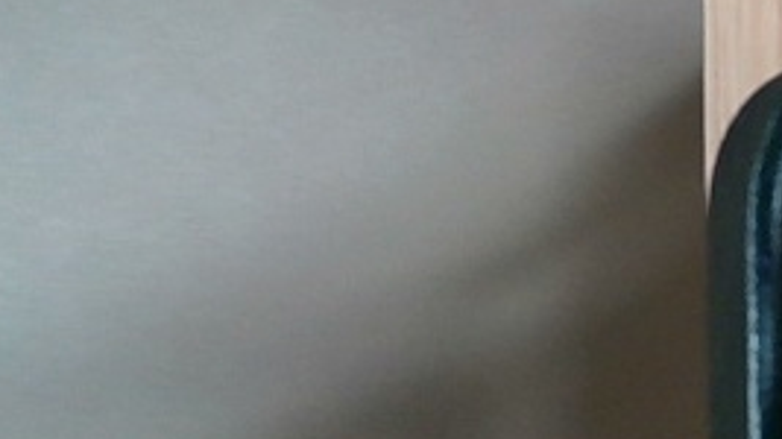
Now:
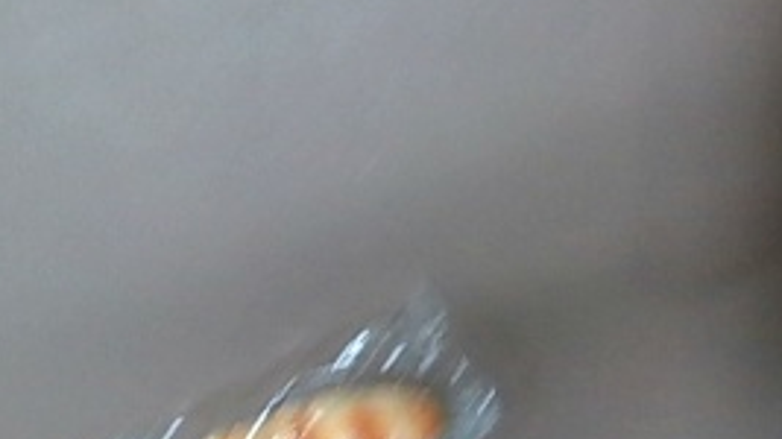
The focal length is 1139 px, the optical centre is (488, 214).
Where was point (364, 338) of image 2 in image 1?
out of view
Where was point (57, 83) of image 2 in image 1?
out of view
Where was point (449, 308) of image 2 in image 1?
out of view
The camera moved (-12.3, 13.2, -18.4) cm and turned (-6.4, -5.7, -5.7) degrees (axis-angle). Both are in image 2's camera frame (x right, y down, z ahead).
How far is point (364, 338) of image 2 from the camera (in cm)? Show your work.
In image 1: out of view, so can't triangulate
Depth ≈ 54.0 cm
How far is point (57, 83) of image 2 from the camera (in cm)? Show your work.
In image 1: out of view, so can't triangulate
Depth ≈ 50.9 cm
